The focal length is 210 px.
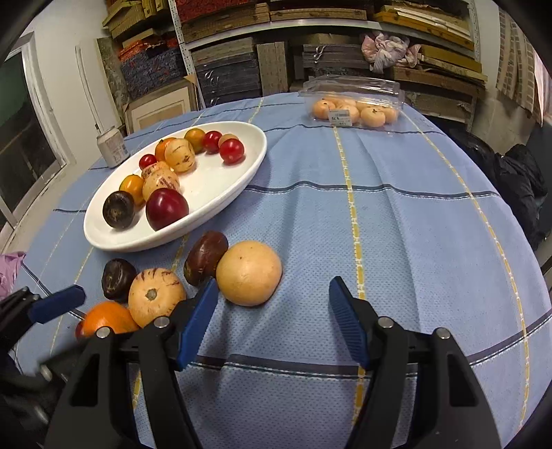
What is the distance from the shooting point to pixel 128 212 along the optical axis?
7.49 inches

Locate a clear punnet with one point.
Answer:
(352, 100)

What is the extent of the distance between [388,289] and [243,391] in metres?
0.115

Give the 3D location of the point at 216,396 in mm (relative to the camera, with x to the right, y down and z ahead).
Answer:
(-34, 103, 96)

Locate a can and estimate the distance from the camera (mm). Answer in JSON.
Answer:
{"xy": [111, 147], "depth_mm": 351}

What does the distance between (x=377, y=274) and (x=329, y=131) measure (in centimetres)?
24.8

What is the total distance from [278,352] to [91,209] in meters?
0.281

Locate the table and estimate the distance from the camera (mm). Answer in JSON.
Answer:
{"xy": [397, 221], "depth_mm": 163}

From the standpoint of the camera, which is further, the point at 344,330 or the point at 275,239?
the point at 275,239

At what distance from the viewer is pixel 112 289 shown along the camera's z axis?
136mm

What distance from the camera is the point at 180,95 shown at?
104.5 centimetres

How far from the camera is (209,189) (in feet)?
0.729

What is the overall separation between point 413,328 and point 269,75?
1353mm

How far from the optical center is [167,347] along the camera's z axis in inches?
2.48

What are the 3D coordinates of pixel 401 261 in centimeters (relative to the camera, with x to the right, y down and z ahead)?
(9.7, 2.6, 13.8)

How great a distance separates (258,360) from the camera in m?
0.110

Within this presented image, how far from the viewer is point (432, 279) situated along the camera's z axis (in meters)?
0.121

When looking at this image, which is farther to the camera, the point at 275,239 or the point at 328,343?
the point at 275,239

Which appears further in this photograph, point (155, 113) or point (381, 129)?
point (155, 113)

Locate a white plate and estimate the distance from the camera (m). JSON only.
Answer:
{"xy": [221, 180], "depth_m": 0.232}

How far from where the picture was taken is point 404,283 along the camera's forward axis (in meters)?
0.126
